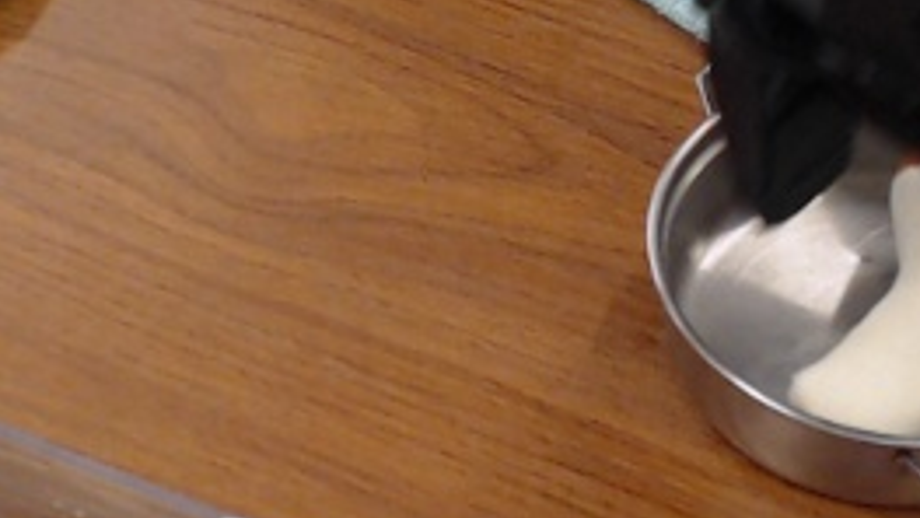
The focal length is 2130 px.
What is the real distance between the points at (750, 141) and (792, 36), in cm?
2.4
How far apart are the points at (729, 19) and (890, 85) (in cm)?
4.1
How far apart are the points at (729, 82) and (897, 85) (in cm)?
4.5
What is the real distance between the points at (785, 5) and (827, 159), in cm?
4.7
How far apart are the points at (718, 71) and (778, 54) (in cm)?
1.3
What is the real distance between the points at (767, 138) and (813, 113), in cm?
1.4
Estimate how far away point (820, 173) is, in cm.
41.6
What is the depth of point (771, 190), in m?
0.40
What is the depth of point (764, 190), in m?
0.40
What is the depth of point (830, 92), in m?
0.38
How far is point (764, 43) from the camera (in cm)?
37.8
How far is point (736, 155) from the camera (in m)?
0.40
